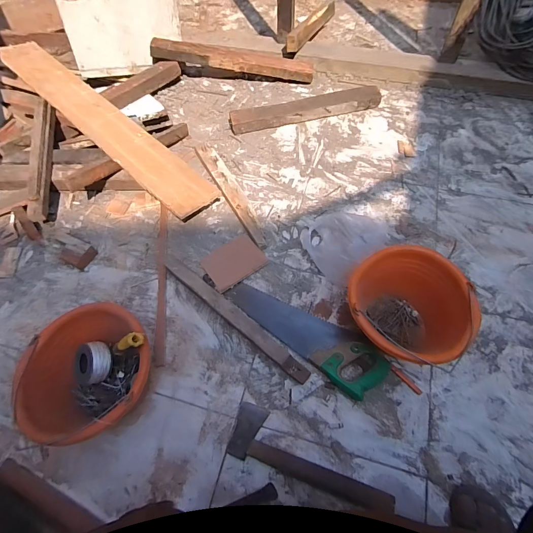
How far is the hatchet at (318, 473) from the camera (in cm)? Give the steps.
Opposite edges: (233, 428), (394, 498)
Actual size ≈ 35.7 cm
Size in the image = √((394 − 233)² + (498 − 428)²) = 176 px
Focal length ≈ 330 px
Depth = focal length × actual size / size in the image = 330 × 35.7 / 176 = 66.9 cm
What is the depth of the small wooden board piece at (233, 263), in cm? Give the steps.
Opposite edges: (208, 277), (257, 246)
Actual size ≈ 16.3 cm
Size in the image = √((257 − 208)² + (277 − 246)²) = 58 px
Depth = focal length × actual size / size in the image = 330 × 16.3 / 58 = 92.7 cm
